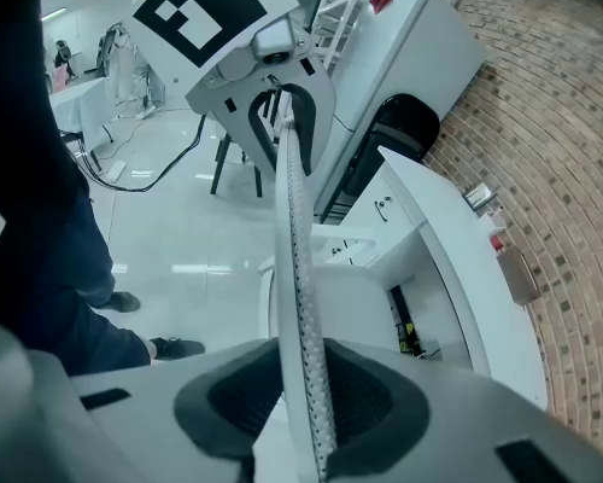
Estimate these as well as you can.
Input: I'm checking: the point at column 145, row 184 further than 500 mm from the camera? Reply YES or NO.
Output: YES
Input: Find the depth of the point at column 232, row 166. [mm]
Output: 1395 mm
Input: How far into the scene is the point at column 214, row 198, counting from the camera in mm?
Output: 1155 mm
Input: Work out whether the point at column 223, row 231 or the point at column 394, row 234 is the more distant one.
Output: the point at column 223, row 231
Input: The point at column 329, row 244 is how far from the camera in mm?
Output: 1041 mm
